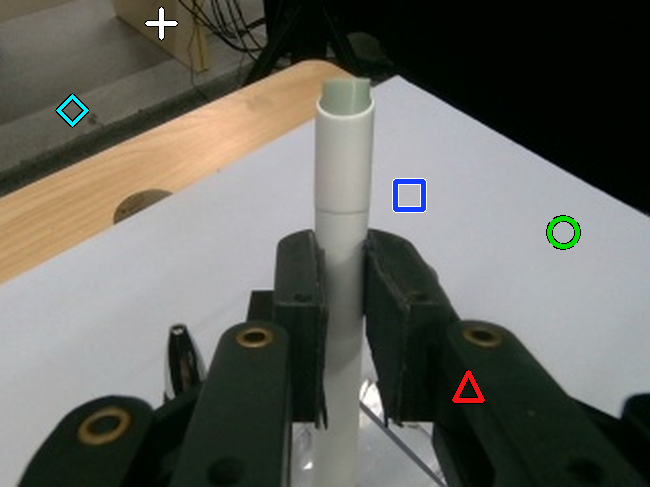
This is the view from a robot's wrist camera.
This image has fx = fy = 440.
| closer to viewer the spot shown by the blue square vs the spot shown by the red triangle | The spot shown by the red triangle. |
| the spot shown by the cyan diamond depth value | 1.293 m. |
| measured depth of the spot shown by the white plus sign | 1.465 m. |
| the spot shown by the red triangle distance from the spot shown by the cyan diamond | 1.526 m. |
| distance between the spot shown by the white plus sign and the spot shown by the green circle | 1.556 m. |
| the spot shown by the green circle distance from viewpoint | 0.303 m. |
